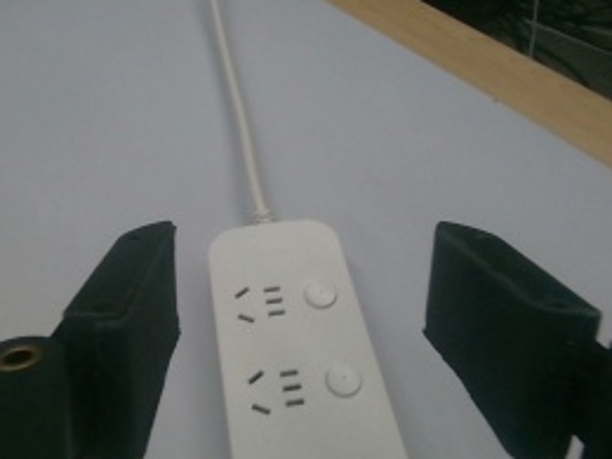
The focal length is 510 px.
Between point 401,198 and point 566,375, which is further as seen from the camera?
point 401,198

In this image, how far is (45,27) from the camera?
0.41 metres

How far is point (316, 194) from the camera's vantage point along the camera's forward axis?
32.2cm

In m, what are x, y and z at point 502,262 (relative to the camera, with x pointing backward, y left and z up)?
(-0.087, -0.032, -0.005)

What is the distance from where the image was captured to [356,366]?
223mm

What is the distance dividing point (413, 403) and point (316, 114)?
20.8cm

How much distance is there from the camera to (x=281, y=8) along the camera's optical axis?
0.45m

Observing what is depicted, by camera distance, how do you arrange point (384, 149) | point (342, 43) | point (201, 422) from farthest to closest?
point (342, 43), point (384, 149), point (201, 422)

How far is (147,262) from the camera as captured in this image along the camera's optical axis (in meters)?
0.08

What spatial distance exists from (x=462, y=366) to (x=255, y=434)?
13.2cm

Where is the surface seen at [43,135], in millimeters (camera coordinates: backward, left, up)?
(-333, 181, 65)

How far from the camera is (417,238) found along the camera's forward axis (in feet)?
1.01

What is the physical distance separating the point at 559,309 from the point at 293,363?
0.521 feet

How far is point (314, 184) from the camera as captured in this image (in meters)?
0.33

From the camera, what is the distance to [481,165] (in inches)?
13.77

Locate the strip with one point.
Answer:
(302, 391)

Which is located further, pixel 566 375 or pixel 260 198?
pixel 260 198

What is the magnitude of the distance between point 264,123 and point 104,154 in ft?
0.36
